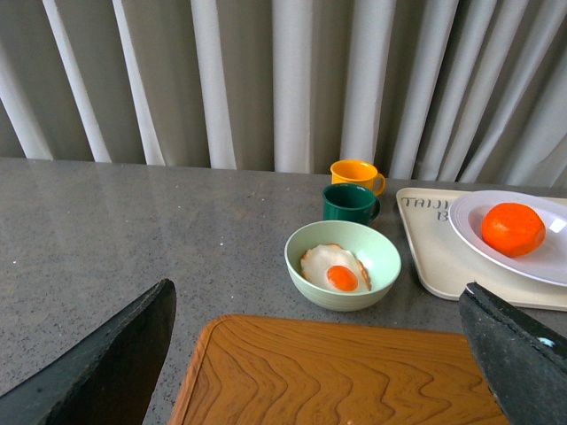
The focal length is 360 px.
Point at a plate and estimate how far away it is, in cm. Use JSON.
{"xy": [544, 265], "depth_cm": 46.4}
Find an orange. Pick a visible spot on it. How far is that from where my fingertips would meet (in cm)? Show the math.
Where the fingertips would meet: at (314, 291), depth: about 10.2 cm
Orange: at (512, 227), depth: about 45.3 cm
Ahead = object depth - fingertip depth = 45.3 - 10.2 = 35.1 cm
Right of the fingertips: about 28.8 cm
Down from the fingertips: about -0.8 cm
Straight-line distance = sqrt(ahead^2 + right^2 + down^2) = sqrt(35.1^2 + 28.8^2 + (-0.8)^2) = 45.4 cm
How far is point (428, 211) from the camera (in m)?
0.583
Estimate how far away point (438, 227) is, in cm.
54.2
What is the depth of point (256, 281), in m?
0.434
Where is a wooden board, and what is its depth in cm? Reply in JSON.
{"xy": [259, 369], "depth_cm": 31.9}
